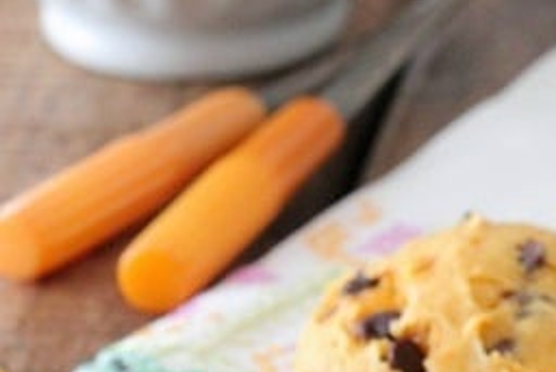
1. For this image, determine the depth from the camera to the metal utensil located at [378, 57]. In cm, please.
77.8
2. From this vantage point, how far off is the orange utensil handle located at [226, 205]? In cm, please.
72.4
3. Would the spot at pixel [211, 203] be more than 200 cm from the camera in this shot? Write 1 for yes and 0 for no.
0
